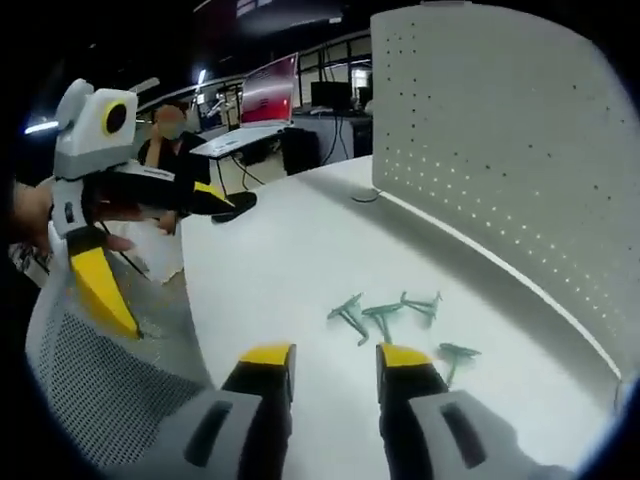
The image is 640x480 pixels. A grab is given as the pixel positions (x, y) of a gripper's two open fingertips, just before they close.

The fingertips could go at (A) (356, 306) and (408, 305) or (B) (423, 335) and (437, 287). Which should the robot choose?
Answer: B

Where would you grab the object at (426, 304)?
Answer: [[407, 301], [444, 320]]

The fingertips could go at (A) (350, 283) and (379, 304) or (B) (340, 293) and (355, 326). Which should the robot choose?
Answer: B

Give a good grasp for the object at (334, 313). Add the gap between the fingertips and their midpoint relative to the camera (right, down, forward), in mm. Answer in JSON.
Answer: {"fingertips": [[339, 300], [357, 316]], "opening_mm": 28, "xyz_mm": [16, 64, 210]}

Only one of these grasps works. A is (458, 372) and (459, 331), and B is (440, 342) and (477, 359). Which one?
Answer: A

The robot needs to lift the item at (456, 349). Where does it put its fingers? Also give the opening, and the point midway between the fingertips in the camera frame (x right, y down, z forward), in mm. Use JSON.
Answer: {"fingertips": [[457, 363], [460, 339]], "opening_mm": 27, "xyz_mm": [123, 103, 161]}

